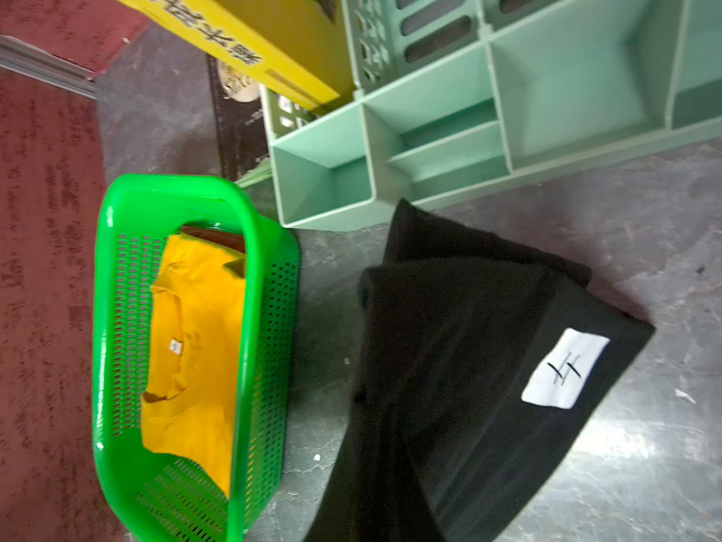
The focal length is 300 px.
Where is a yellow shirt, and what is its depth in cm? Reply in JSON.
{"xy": [199, 288], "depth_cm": 36.3}
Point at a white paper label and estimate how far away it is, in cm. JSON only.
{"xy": [560, 375], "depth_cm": 17.6}
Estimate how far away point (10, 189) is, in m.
0.49
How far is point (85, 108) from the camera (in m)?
0.60
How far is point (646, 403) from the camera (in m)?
0.21
